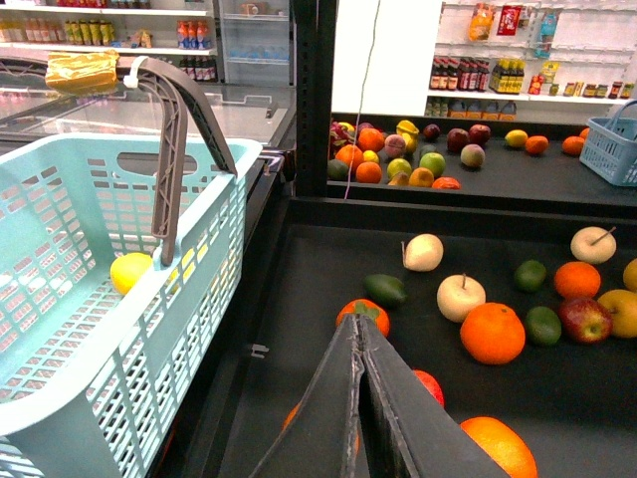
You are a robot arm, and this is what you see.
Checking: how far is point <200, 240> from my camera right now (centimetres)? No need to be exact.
Roughly 35 centimetres.
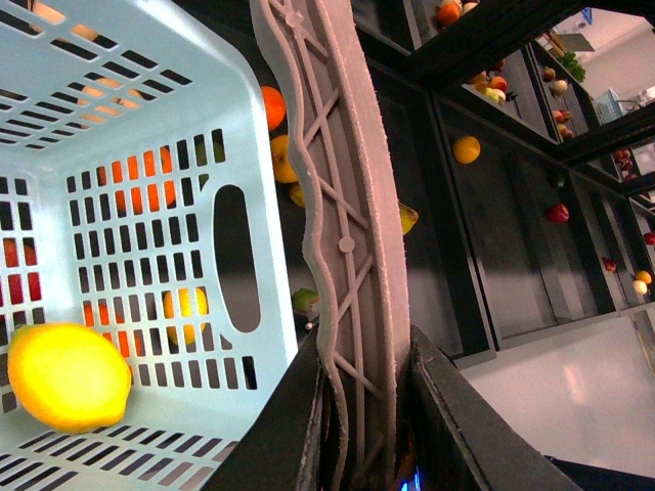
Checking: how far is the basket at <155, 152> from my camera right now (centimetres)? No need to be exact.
Roughly 29 centimetres.
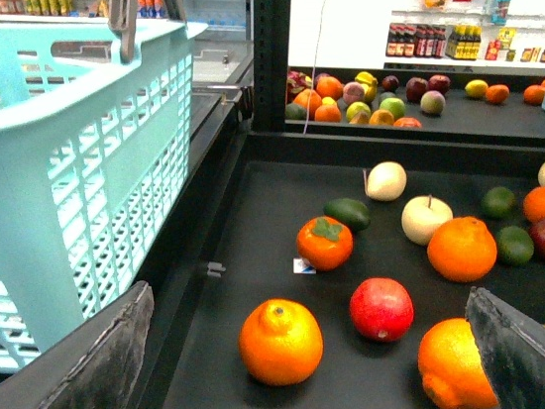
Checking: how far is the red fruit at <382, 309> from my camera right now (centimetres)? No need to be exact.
Roughly 49 centimetres.
